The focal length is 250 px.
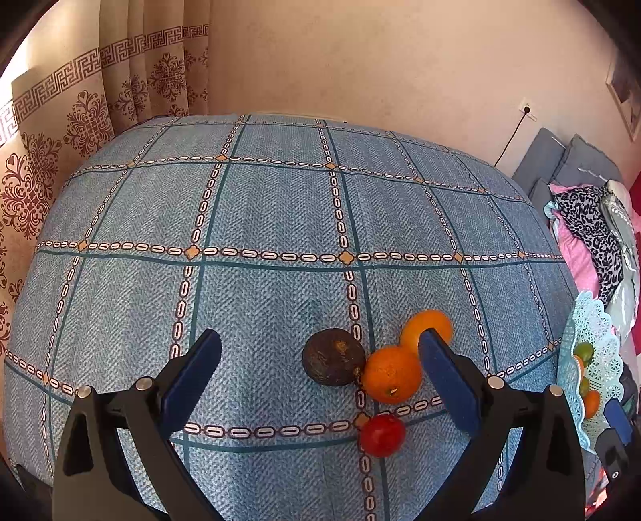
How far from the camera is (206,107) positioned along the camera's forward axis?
29.89 inches

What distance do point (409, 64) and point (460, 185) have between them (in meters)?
0.785

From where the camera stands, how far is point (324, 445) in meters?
0.122

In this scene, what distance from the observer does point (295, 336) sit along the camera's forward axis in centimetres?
16.1

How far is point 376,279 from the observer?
0.649 ft

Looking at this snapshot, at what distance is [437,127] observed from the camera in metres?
0.927

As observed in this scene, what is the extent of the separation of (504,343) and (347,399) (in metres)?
0.169

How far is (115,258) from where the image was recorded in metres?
0.156

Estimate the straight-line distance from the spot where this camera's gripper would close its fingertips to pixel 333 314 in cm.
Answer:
4.7

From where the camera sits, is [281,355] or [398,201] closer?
[281,355]

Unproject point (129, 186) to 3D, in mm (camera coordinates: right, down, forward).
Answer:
(-204, -82, 201)

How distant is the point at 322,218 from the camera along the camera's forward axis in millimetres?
223

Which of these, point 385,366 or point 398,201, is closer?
point 385,366

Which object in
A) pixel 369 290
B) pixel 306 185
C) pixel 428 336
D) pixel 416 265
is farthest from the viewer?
pixel 306 185

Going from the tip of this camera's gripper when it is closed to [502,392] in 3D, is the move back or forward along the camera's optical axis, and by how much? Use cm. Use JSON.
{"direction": "back", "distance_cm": 7.6}

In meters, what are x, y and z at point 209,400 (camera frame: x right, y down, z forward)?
(-0.066, 0.084, 0.123)

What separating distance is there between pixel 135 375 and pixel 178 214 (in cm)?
14.1

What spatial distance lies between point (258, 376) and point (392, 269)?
0.137 m

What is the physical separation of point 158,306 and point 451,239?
0.921 ft

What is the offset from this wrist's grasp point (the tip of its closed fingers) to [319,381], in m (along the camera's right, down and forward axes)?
(0.001, 0.034, 0.001)

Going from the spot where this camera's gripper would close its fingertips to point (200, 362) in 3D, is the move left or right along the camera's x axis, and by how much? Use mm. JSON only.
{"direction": "left", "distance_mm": 47}

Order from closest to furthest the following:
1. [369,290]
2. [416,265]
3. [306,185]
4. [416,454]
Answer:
[416,454]
[369,290]
[416,265]
[306,185]

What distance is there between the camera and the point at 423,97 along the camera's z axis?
2.670 feet

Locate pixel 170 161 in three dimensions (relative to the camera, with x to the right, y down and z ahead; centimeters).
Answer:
(-17.1, -11.7, 23.2)

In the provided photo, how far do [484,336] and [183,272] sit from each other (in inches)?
10.36

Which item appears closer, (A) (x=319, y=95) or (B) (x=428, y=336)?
(B) (x=428, y=336)

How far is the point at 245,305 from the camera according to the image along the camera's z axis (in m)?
0.163
